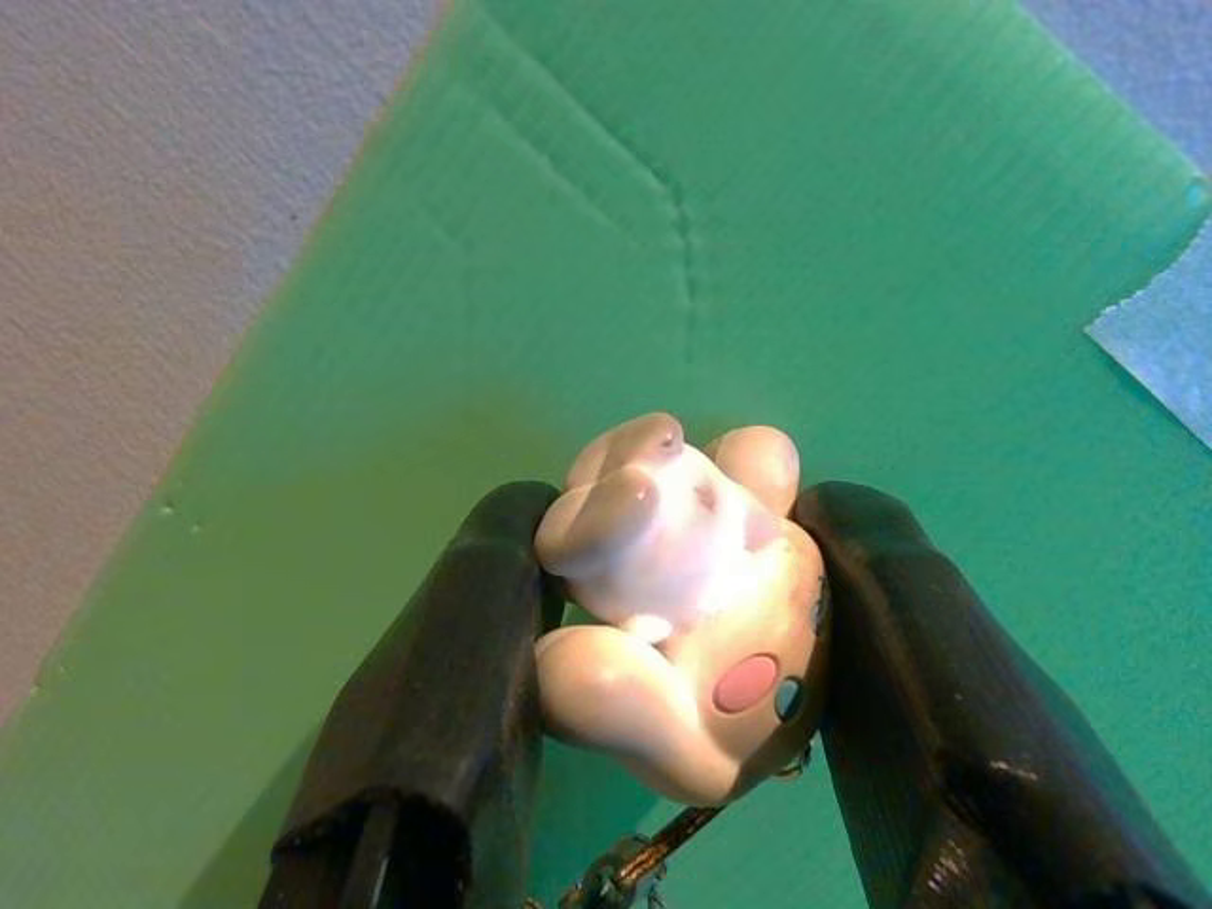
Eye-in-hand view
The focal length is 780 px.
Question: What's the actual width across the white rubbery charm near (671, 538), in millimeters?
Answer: 25

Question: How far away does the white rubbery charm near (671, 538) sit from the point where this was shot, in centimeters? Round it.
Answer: 8

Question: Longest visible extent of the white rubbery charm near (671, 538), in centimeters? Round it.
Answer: 4

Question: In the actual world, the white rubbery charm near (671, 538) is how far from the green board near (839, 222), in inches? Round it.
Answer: 2

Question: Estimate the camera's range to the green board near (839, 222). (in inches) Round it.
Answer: 4

